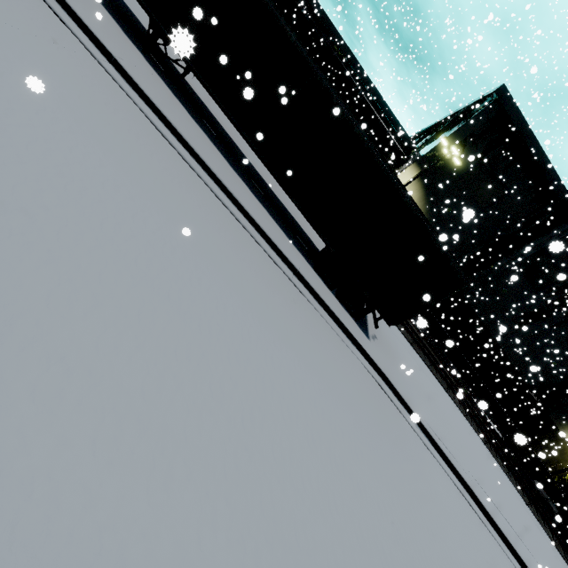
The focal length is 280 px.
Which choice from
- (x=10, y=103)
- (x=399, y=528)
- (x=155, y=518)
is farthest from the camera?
(x=399, y=528)

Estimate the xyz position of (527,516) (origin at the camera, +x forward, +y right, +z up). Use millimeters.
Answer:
(14117, 12110, -11581)

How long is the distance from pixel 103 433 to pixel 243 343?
247 cm

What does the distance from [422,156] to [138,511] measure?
2924cm

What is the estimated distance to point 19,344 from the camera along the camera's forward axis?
7.80ft

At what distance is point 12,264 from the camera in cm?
270

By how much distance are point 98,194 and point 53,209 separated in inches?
33.7

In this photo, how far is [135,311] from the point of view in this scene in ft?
11.3

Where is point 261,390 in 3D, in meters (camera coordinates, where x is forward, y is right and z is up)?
(4.43, -0.35, -1.67)

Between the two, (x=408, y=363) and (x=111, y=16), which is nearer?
(x=111, y=16)

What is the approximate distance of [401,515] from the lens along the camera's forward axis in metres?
5.54

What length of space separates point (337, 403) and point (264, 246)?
14.4ft

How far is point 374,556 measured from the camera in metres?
4.27

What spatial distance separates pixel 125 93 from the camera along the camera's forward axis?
678 centimetres

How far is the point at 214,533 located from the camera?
270 centimetres

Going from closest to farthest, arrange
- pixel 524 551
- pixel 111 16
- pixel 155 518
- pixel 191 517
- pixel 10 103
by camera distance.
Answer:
pixel 155 518 < pixel 191 517 < pixel 10 103 < pixel 111 16 < pixel 524 551

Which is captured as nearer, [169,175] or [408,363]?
[169,175]

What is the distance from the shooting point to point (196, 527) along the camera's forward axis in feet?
8.58

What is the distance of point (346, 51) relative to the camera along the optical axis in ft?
101

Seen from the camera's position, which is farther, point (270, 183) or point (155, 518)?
point (270, 183)

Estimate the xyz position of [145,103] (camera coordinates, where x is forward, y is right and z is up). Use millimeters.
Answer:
(7176, -3509, 4563)

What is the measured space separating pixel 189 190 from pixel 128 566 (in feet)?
20.2

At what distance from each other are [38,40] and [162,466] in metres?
7.48
